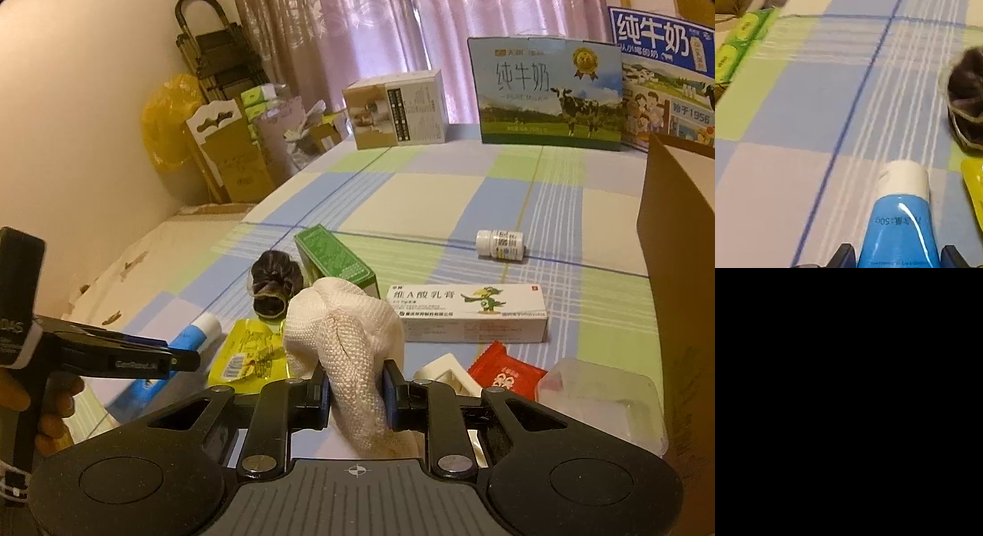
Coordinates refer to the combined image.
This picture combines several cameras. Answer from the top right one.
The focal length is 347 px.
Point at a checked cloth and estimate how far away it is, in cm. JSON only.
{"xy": [816, 96], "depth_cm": 25.6}
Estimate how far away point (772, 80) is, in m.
0.271
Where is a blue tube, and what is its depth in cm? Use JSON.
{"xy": [899, 244], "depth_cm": 14.4}
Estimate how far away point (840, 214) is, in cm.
19.6
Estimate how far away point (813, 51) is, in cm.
29.2
